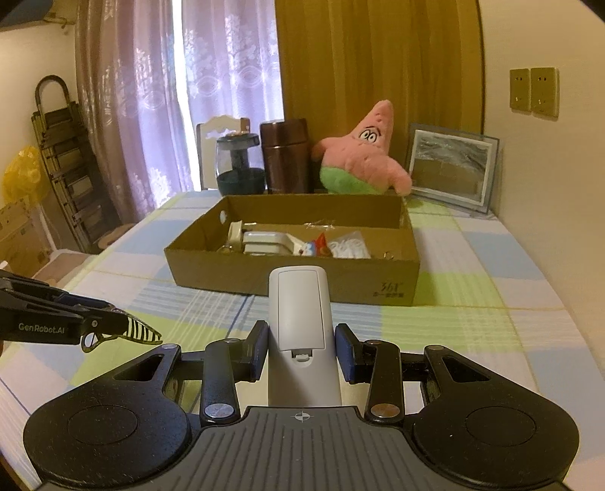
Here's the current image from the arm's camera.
Depth to the white remote at 301,317, please. 5.5 inches
Find which of the point at 301,360 and the point at 136,212 lies farther from the camera. the point at 136,212
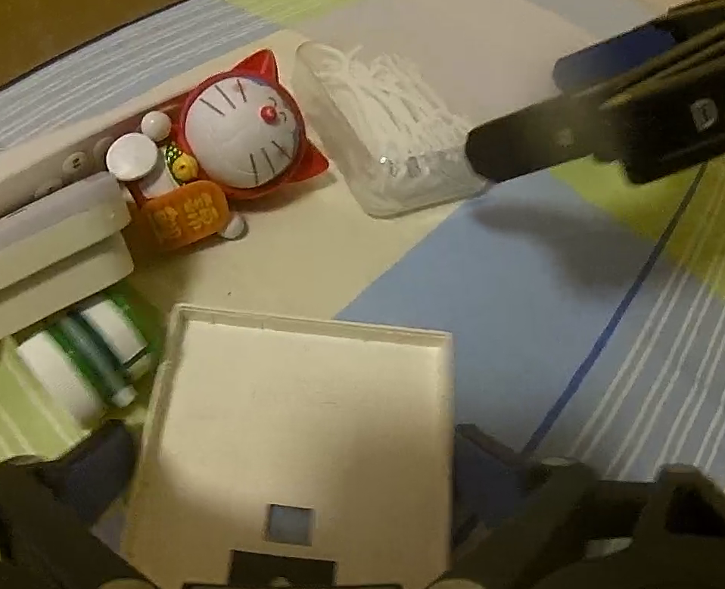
Depth to the shallow white tray at 300,389, please. 6.3 inches
Find which of the point at 201,38 and the point at 386,356 lies farther from the camera. the point at 201,38
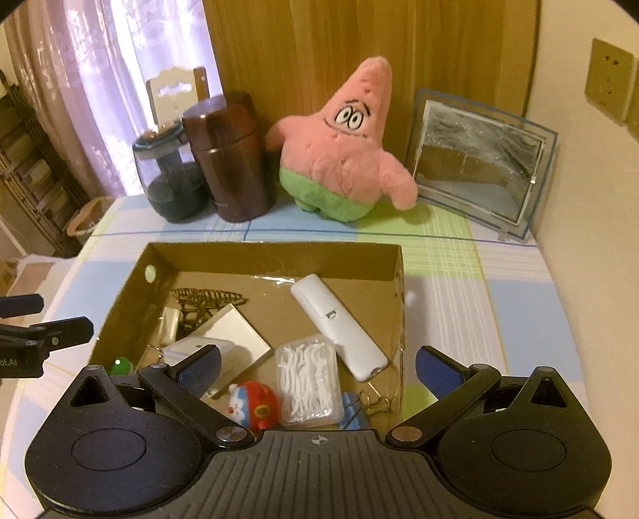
Depth to the white remote at 339,330, please. 12.4 inches
Find which of the red toy at 254,405 and the patterned hair clip at 207,299 lies farther from the camera. the patterned hair clip
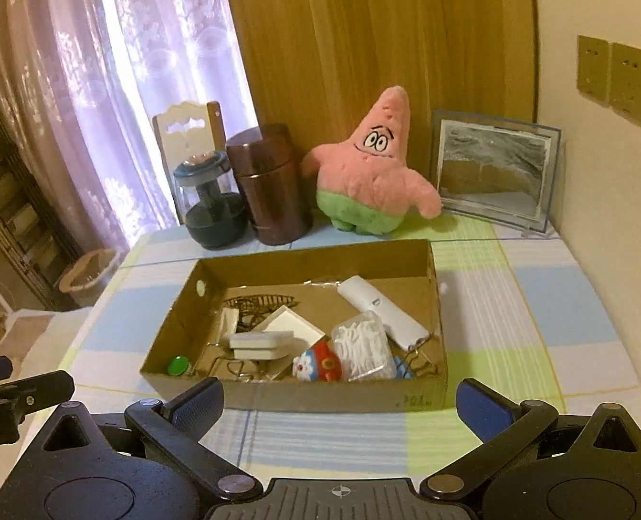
Depth to the white lidded case at 260,345, please. 14.7 inches
Find which of the green cap at 178,365 and the Doraemon toy at 318,366 lies farther from the camera. the green cap
